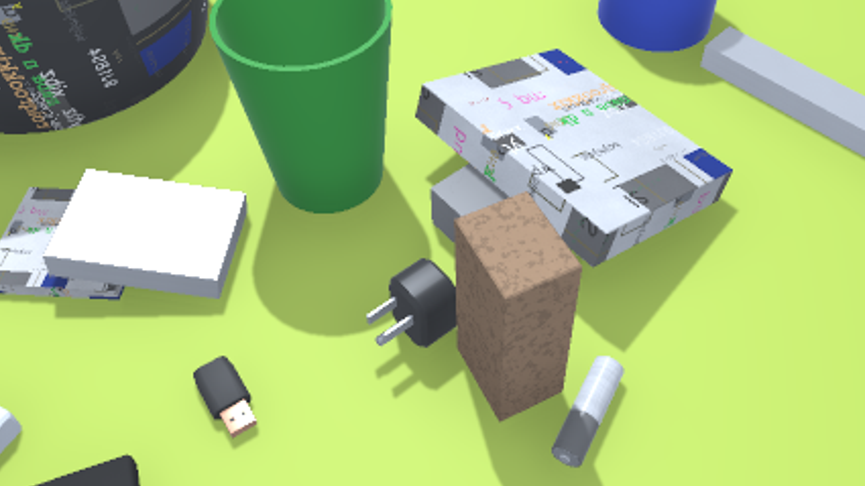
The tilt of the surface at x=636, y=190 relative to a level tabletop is 17°.
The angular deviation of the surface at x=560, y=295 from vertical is 0°.
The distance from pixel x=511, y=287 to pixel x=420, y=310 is 81 mm.
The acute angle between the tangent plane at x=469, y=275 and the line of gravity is 0°.
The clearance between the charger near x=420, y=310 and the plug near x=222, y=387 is 60 mm.
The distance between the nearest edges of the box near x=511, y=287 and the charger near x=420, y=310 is 6 mm.
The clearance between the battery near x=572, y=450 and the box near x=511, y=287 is 8 mm.
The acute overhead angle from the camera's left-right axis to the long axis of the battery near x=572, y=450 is 60°.
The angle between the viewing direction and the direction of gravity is 38°.
